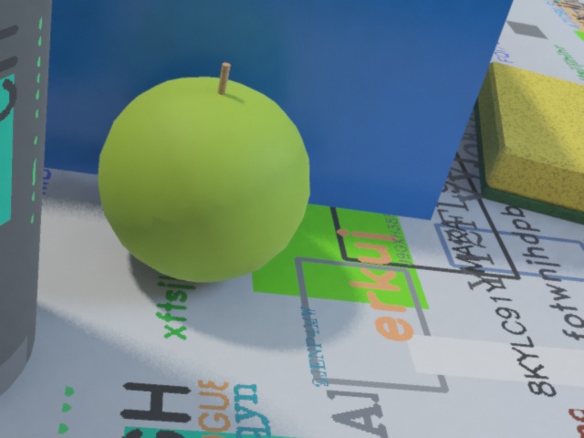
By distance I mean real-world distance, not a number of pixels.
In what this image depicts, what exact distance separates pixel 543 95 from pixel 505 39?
15.9cm

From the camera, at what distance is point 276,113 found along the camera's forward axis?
0.884ft

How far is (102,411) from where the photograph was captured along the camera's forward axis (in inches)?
9.20

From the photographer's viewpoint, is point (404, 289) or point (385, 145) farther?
point (385, 145)

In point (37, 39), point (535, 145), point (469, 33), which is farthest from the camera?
point (535, 145)

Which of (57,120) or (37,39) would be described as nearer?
(37,39)

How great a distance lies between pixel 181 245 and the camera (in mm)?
254

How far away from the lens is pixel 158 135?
9.88 inches

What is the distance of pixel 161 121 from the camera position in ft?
0.830

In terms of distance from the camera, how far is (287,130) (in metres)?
0.268

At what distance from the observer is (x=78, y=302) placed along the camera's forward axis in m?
0.268

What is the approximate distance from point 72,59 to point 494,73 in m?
0.234

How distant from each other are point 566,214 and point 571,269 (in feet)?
0.129

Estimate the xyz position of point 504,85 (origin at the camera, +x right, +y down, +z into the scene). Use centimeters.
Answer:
(11.0, -6.9, 42.6)

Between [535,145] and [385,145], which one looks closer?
[385,145]

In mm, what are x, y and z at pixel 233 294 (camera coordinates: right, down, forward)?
(-21, 26, 288)

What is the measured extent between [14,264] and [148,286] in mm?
82

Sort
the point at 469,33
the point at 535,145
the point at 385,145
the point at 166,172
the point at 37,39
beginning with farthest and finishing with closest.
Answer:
1. the point at 535,145
2. the point at 385,145
3. the point at 469,33
4. the point at 166,172
5. the point at 37,39

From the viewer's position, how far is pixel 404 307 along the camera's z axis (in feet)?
0.990

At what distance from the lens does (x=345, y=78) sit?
12.33 inches

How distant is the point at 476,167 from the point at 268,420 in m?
0.207

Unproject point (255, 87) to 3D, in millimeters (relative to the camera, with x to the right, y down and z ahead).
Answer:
(-14, -50, 313)

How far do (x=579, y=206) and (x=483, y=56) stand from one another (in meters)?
0.103
